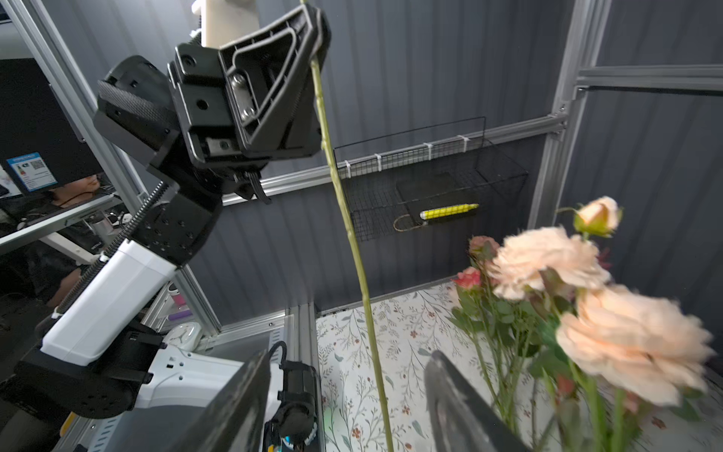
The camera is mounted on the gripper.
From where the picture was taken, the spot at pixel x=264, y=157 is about 189 mm away.
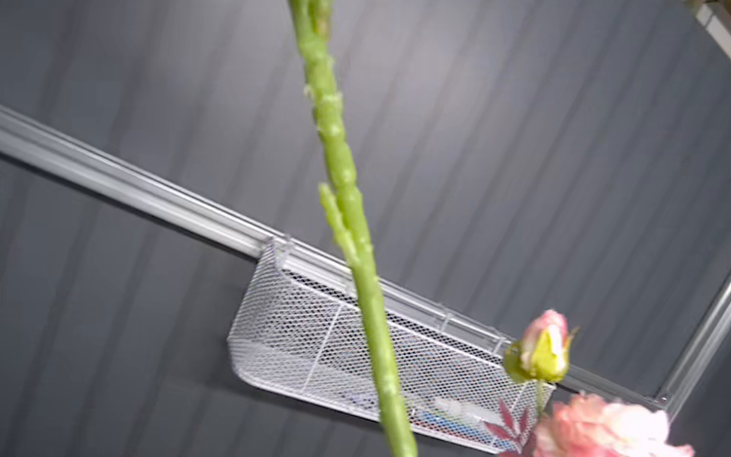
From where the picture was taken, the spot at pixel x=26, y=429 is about 563 mm away.
